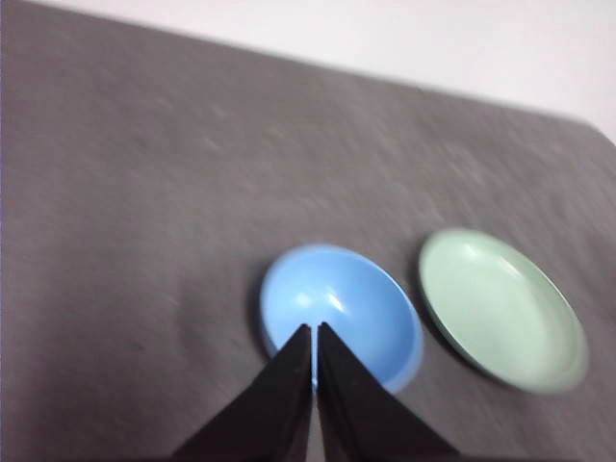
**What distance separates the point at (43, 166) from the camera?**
40.8 centimetres.

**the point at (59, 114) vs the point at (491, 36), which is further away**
The point at (491, 36).

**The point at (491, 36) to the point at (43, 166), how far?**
76.2 centimetres.

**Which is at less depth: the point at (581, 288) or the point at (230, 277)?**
The point at (230, 277).

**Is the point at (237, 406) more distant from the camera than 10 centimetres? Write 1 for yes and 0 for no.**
0

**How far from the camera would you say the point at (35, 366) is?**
29.6 centimetres.

